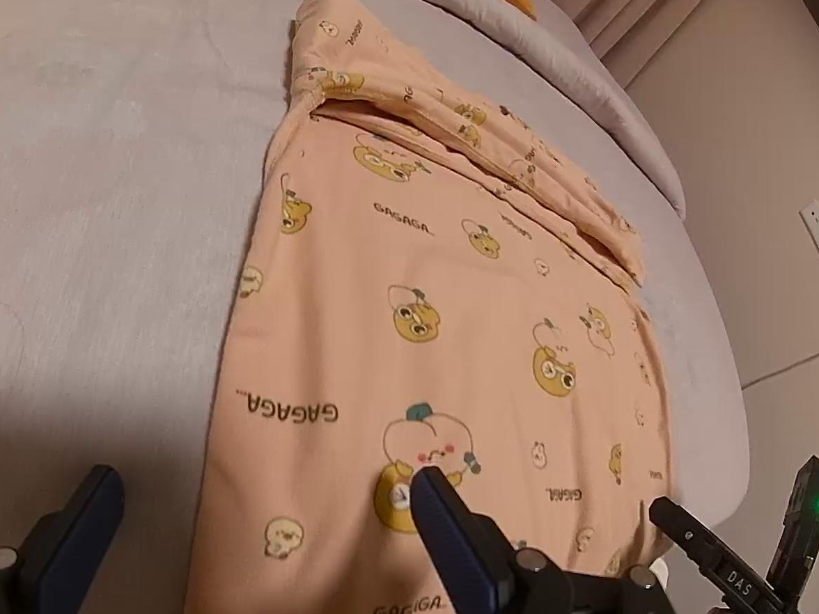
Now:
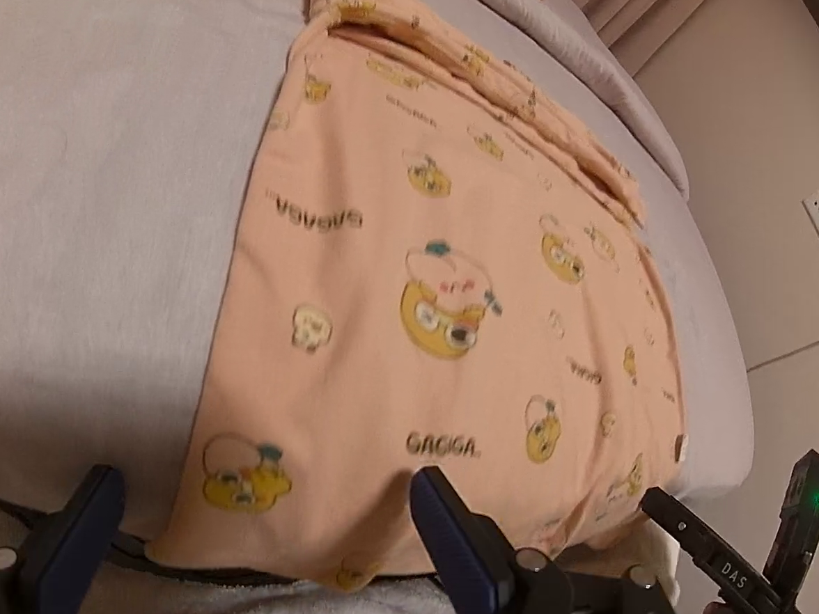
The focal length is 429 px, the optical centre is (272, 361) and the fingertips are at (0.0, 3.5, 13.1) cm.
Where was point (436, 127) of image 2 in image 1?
[427, 234]
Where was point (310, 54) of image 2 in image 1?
[290, 162]
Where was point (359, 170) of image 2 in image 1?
[338, 329]
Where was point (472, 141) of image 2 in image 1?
[466, 241]
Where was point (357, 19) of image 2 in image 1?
[343, 96]
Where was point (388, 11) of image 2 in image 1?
[378, 84]
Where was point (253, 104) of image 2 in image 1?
[224, 247]
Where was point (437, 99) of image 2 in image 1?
[429, 189]
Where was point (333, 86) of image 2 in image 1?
[314, 205]
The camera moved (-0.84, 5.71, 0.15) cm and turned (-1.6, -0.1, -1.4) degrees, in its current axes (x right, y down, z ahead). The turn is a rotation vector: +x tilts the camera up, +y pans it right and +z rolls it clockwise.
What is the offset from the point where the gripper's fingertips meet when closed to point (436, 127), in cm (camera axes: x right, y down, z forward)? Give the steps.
Same point in image 1: (427, 234)
Lens distortion: too large to triangulate
Depth ≈ 18.5 cm
Right of the camera ≈ 8.4 cm
Down from the camera ≈ -12.0 cm
Offset = (right, down, depth) − fingertips = (8.4, -12.0, 18.5) − (0.0, 3.5, 13.1) = (8.4, -15.5, 5.4) cm
Would closing now pinch that exact spot? no
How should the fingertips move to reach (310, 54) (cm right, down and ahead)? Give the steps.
Same point in image 1: (290, 162)
Lens distortion: too large to triangulate
Depth ≈ 17.5 cm
Right of the camera ≈ 1.9 cm
Down from the camera ≈ -15.5 cm
Offset = (right, down, depth) − fingertips = (1.9, -15.5, 17.5) − (0.0, 3.5, 13.1) = (1.9, -19.0, 4.4) cm
Would closing now pinch that exact spot? no
